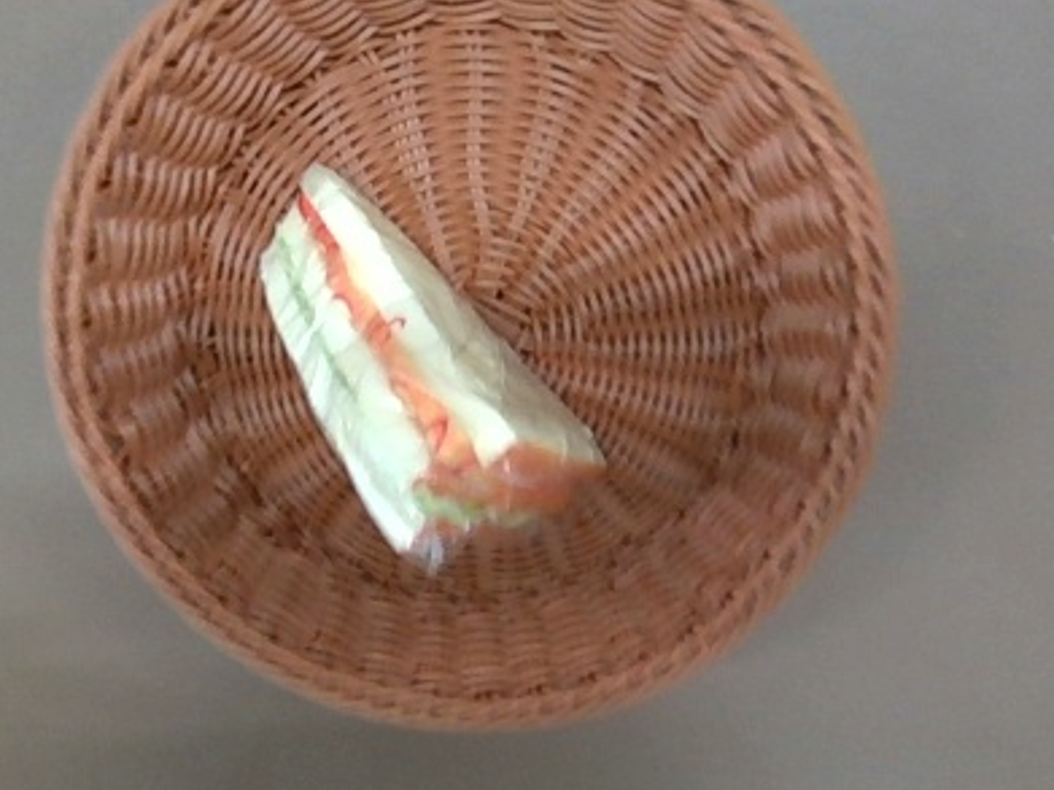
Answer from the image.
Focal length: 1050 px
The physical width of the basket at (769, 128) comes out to 29 cm.
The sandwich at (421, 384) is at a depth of 31 cm.
